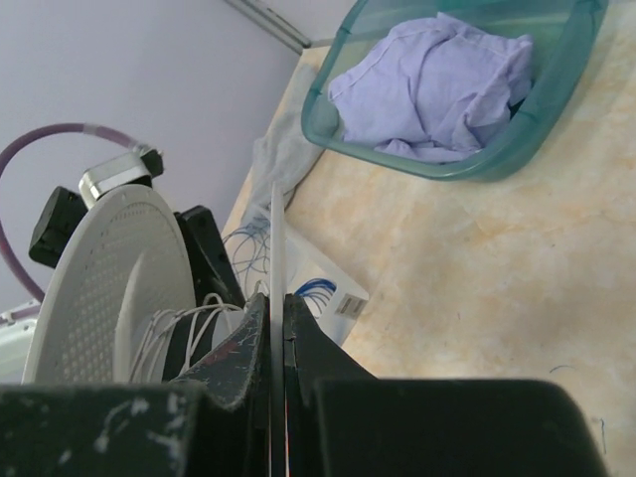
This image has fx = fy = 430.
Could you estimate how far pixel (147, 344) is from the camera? 17.1 centimetres.
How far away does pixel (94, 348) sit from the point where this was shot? 13.7 centimetres.
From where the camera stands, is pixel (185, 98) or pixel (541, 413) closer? Pixel (541, 413).
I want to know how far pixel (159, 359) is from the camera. 17.1 centimetres.
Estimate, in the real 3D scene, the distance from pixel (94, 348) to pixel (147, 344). 3.5 centimetres.
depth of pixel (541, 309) 39.1 centimetres.
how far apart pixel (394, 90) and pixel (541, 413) 50.3 centimetres.
